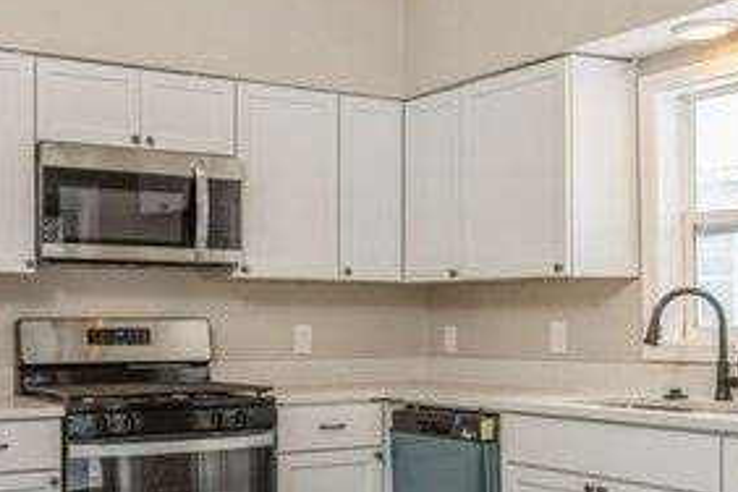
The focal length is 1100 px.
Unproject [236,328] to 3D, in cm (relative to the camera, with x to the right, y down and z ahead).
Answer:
(-55, 35, 459)

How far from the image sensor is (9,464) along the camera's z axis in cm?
348

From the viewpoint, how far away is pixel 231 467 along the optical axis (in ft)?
12.5

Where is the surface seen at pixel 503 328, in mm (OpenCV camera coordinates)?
(568, 351, 4636)

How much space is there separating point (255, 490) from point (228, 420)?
11.0 inches

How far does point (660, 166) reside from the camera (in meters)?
4.04

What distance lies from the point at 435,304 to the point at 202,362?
120cm

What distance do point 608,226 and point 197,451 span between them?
1.67 m

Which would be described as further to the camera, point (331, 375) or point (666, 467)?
point (331, 375)

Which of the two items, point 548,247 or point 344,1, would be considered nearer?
point 548,247

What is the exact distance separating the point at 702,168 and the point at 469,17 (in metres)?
1.17

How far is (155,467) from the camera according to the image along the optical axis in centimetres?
366

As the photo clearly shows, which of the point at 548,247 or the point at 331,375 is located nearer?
the point at 548,247

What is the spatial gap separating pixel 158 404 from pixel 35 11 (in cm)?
150

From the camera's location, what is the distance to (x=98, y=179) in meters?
3.97

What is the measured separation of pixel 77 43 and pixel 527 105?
66.4 inches

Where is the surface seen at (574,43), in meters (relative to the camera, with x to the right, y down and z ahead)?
(0.73, -0.72, 3.98)

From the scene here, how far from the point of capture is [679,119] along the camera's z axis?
405 centimetres

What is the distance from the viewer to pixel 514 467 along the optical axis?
364 cm

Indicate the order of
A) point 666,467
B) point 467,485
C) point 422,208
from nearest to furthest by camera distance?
point 666,467, point 467,485, point 422,208

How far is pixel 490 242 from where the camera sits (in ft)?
14.1

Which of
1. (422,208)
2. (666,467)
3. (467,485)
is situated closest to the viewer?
(666,467)

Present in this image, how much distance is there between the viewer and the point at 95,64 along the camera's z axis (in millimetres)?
4108
